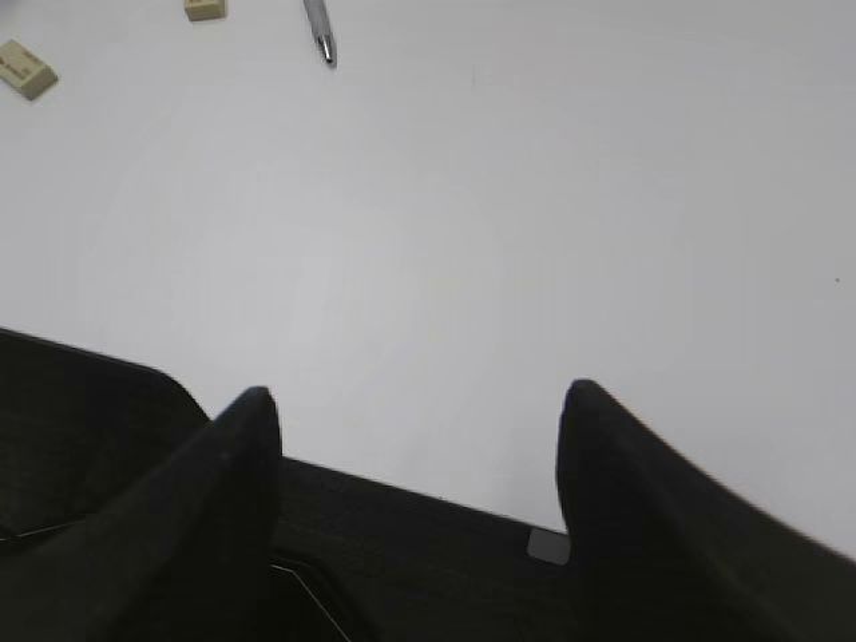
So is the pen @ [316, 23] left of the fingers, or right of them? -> Left
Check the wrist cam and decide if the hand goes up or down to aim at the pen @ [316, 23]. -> Up
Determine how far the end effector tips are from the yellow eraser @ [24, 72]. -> 36.9cm
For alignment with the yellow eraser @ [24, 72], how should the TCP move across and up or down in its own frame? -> Left 21.8cm, up 3.4cm
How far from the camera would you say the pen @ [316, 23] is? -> 38.9cm
